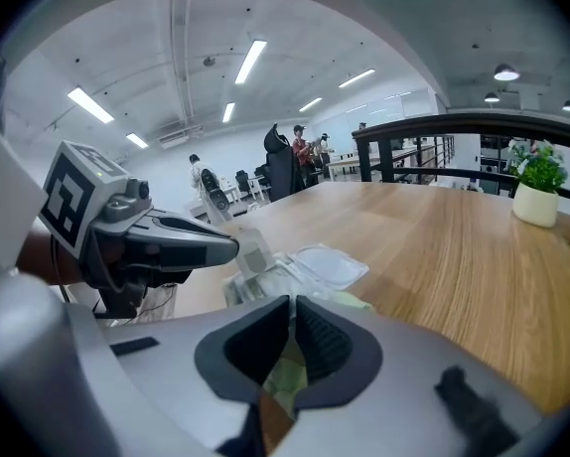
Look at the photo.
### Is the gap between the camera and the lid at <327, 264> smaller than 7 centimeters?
No

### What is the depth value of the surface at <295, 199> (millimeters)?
Close to 693 millimeters.

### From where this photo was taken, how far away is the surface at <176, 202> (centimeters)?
It's roughly 442.7 centimeters from the lens.

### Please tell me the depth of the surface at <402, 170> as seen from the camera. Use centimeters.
The camera is 62.2 centimeters from the surface at <402, 170>.

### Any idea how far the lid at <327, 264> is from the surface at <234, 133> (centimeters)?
Somewhere around 586.4 centimeters.

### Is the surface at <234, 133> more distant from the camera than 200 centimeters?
Yes

